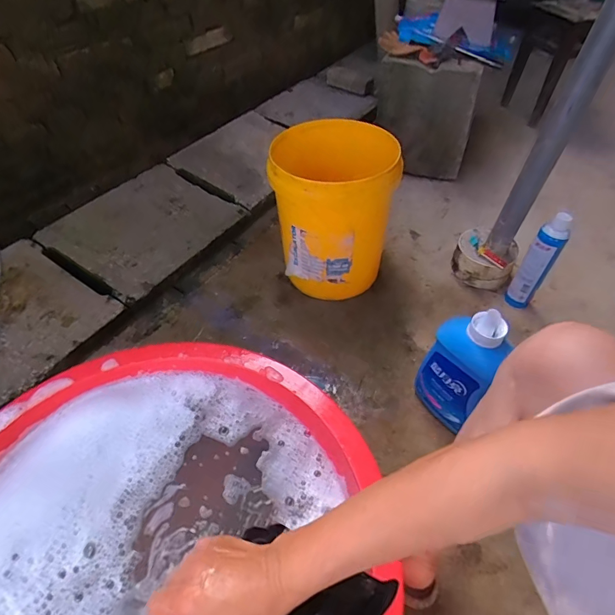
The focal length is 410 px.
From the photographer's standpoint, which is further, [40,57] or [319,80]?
[319,80]

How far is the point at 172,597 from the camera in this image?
334 mm

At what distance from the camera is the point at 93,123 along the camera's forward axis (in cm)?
125.3

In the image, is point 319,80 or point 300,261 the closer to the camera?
point 300,261

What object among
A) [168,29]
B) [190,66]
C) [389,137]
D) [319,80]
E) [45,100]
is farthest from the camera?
[319,80]

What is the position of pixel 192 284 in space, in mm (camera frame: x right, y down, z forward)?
(-331, -67, 1178)

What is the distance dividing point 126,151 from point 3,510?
1.140 meters

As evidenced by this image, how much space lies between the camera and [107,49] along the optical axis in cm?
120.6

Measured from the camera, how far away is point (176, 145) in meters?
1.576

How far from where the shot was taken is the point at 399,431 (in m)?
0.873

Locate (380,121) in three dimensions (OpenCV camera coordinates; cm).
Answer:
(25.6, -65.2, 143.1)

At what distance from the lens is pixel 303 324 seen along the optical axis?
3.472 feet

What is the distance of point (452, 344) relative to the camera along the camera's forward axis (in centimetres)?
76.1

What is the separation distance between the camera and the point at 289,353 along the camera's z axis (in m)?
1.019

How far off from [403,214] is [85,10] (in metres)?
1.094

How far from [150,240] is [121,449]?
0.682 m

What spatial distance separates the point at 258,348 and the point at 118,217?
63.3 cm

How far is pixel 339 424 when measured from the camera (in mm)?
680

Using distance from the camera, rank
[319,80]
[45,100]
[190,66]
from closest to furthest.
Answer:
[45,100] → [190,66] → [319,80]

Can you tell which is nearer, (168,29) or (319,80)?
(168,29)

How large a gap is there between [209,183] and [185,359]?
83.5 centimetres

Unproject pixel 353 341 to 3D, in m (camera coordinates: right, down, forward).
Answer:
(0.117, 0.085, 1.028)

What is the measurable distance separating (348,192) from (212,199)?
66.4 cm
